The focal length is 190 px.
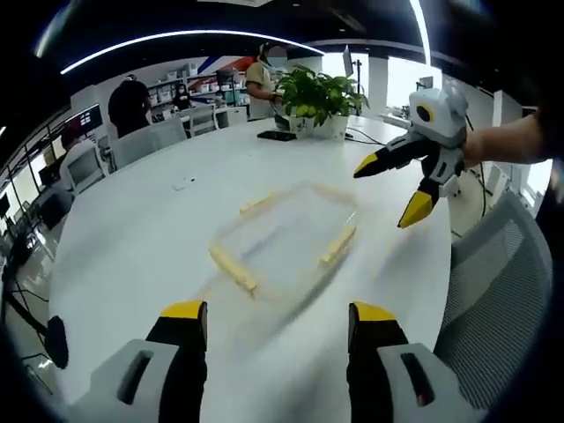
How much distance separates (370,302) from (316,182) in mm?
290

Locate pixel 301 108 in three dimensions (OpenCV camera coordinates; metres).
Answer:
(0.086, -0.416, 0.622)

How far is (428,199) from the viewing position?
0.503 feet

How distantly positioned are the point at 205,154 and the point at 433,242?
71.8 centimetres

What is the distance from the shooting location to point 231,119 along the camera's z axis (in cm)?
289.0

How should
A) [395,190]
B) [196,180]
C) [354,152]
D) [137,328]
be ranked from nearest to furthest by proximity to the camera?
1. [137,328]
2. [395,190]
3. [196,180]
4. [354,152]

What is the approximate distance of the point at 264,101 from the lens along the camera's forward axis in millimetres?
1369

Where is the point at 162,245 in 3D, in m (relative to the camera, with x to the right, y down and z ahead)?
(-0.195, 0.046, 0.267)

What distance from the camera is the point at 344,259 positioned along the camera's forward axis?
0.795ft

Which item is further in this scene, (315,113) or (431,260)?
(315,113)

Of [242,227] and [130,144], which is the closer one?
[242,227]

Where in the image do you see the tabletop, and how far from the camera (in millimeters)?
(132, 238), 278 millimeters

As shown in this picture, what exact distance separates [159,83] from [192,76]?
110.7 centimetres

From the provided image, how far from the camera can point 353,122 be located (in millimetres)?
1160

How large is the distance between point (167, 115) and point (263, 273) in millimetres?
5914

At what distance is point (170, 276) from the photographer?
0.724 feet

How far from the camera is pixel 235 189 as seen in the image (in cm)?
39.7

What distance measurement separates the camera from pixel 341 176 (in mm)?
441
